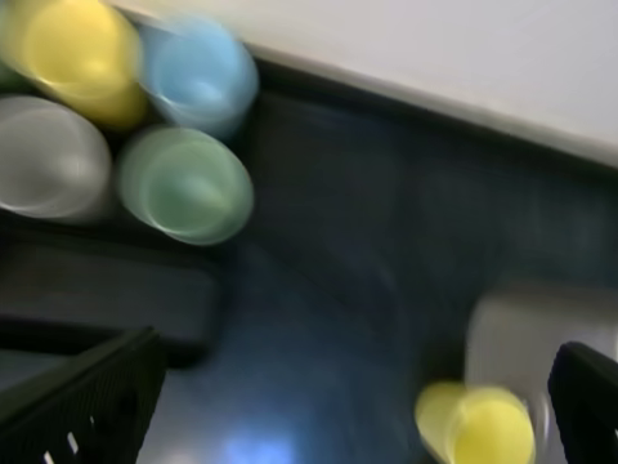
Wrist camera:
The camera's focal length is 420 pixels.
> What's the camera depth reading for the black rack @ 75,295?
35.0 centimetres from the camera.
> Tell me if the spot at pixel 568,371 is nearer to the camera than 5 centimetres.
No.
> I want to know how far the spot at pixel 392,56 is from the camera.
Depth: 32.9 centimetres.
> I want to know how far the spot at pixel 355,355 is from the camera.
About 38.9 centimetres from the camera.
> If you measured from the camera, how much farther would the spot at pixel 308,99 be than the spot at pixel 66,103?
10.3 centimetres farther.
